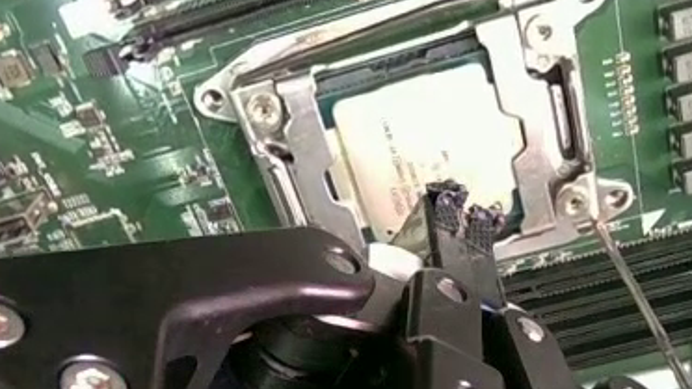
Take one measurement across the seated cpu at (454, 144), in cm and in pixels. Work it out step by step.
Actual size: about 4.4 cm
Edge pixels: (349, 170), (519, 128)
Size in the image = sqrt((519 - 349)^2 + (170 - 128)^2) = 175 px
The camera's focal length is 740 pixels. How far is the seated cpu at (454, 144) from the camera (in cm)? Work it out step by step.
Distance from the camera = focal length * actual size / size in the image = 740 * 4.4 / 175 = 18.6 cm
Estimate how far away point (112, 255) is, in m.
0.091
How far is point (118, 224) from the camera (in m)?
0.203
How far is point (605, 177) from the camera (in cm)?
19.7
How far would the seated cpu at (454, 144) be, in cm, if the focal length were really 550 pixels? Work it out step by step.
Distance from the camera = focal length * actual size / size in the image = 550 * 4.4 / 175 = 13.8 cm
